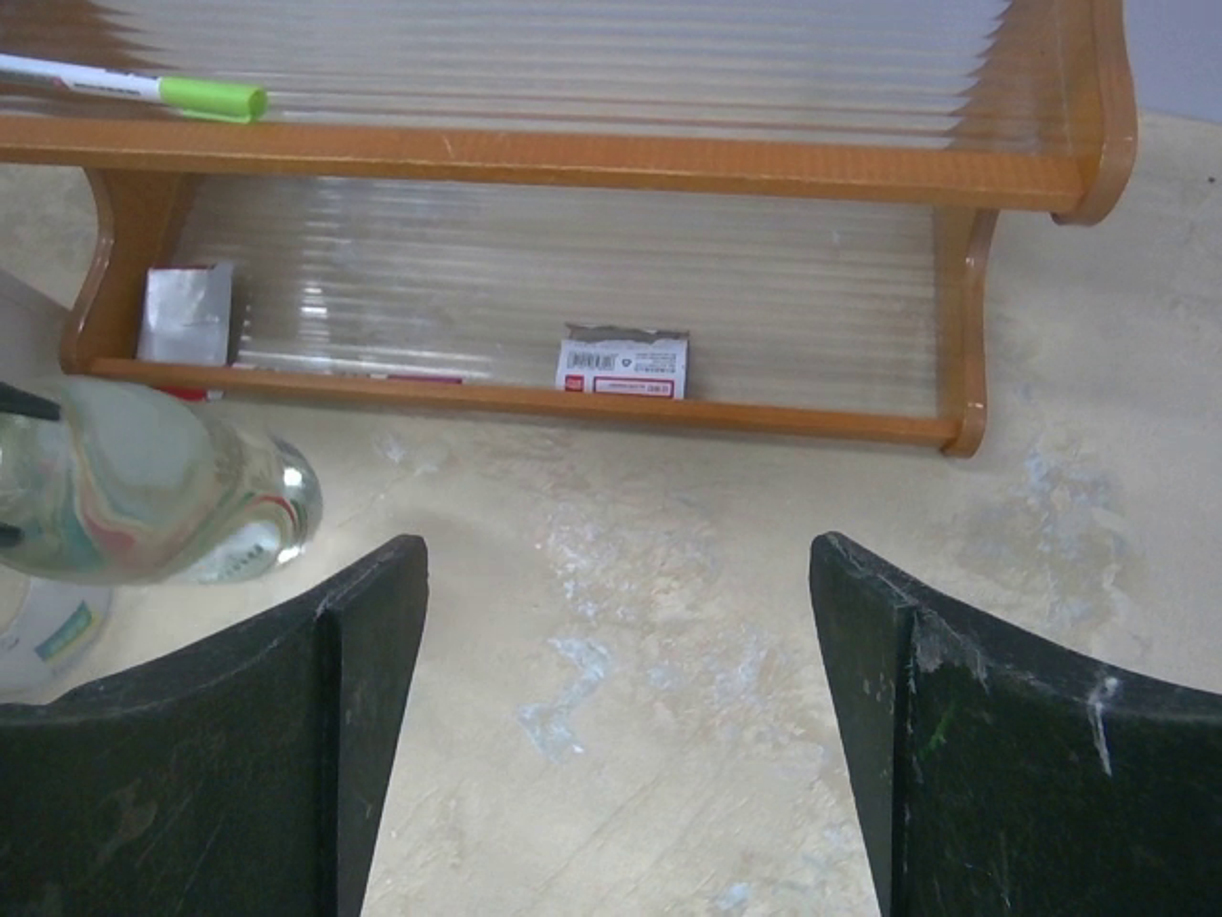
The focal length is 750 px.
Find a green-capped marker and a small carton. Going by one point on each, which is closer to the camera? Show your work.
Green-capped marker: at (134, 86), depth ≈ 29.9 cm
Small carton: at (621, 360), depth ≈ 40.2 cm
Depths: 29.9 < 40.2
Answer: green-capped marker
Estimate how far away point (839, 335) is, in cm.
42.1
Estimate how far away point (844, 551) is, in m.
0.13
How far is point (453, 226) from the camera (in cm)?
46.4
